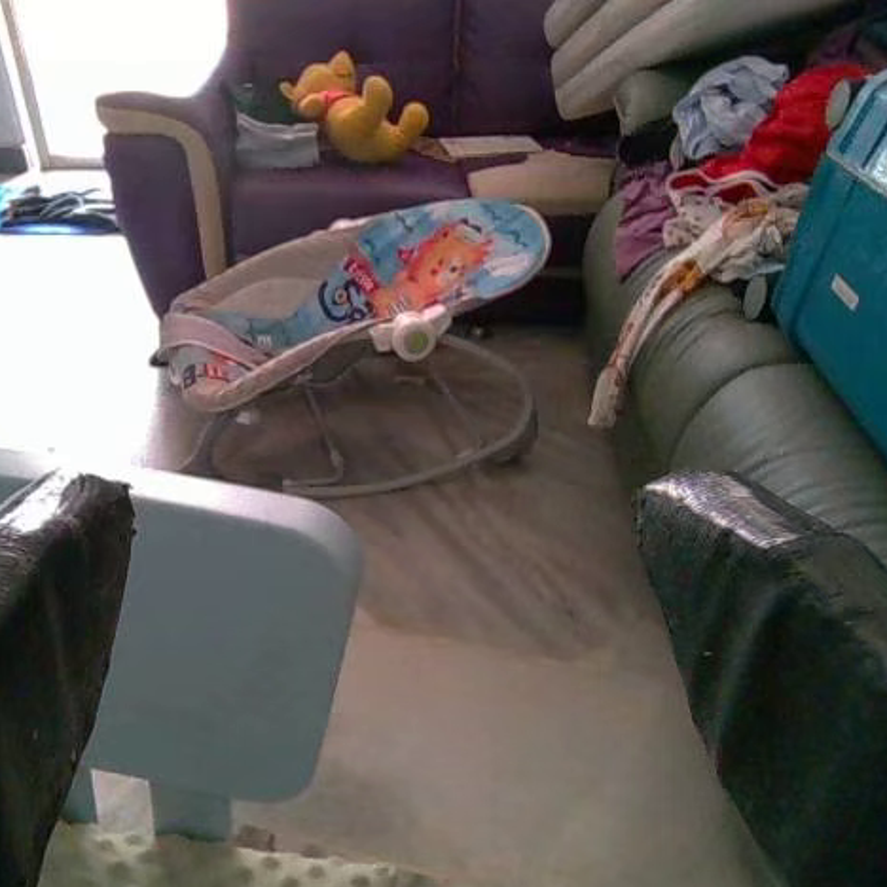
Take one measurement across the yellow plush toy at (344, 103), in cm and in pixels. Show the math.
Real span ≈ 28.0 cm
Opposite edges: (301, 74), (408, 146)
Span in pixels = √((408 − 301)² + (146 − 74)²) = 129 px
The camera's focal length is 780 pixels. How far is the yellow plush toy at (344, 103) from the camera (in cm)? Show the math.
Depth = focal length × real span ÷ span in pixels = 780 × 28.0 ÷ 129 = 169.3 cm
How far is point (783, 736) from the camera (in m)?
0.07
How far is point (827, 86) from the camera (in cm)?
94.8
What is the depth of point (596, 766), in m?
0.91
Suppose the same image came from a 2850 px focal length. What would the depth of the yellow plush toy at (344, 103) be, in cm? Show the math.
Depth = focal length × real span ÷ span in pixels = 2850 × 28.0 ÷ 129 = 618.6 cm
